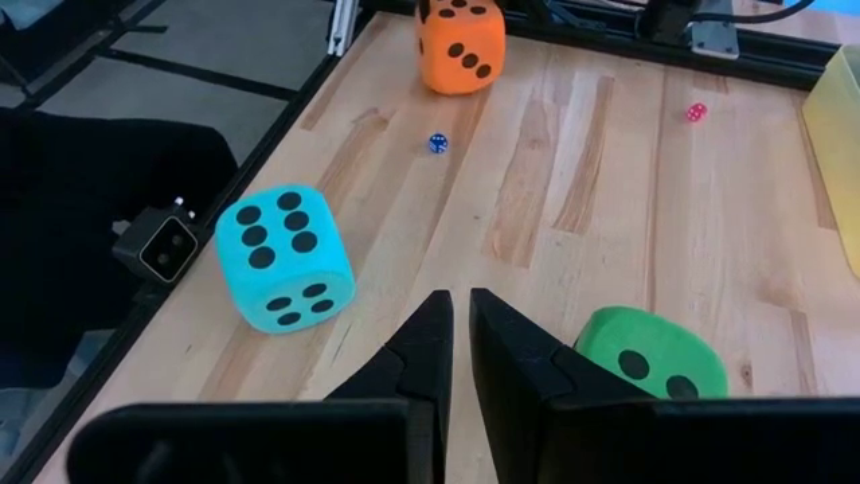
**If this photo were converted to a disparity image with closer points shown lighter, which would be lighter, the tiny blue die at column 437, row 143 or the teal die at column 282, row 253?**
the teal die

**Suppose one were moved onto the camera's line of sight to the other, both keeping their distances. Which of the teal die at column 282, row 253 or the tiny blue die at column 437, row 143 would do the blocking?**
the teal die

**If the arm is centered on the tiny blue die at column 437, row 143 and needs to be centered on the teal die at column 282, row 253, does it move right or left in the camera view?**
left

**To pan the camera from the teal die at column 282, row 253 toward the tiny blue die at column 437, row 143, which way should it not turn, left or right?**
left

